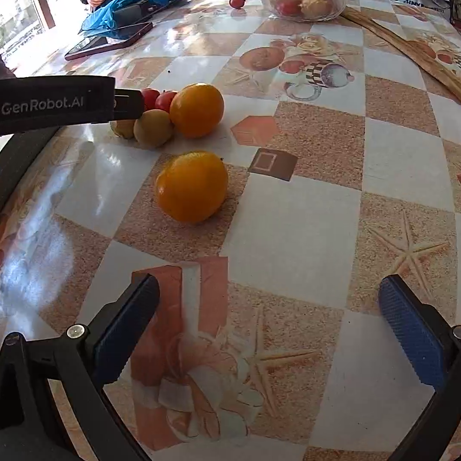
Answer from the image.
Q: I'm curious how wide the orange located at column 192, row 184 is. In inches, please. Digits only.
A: 1.3
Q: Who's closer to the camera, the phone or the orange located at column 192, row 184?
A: orange
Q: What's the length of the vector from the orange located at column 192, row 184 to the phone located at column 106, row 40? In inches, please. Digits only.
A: 14.7
